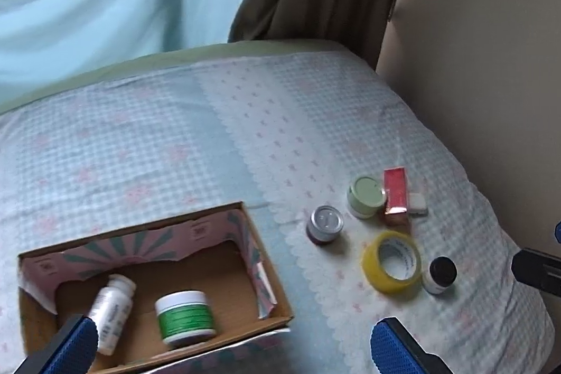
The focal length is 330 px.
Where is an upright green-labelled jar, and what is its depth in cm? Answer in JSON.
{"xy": [184, 318], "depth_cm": 37.5}
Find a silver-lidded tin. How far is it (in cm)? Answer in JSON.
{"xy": [326, 224], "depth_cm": 49.2}
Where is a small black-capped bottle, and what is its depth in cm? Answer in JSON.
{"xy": [442, 273], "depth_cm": 45.4}
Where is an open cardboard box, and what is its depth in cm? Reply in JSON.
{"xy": [35, 320], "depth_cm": 34.6}
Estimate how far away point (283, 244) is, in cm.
51.2
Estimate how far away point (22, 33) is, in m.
0.667
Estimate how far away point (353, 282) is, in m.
0.486
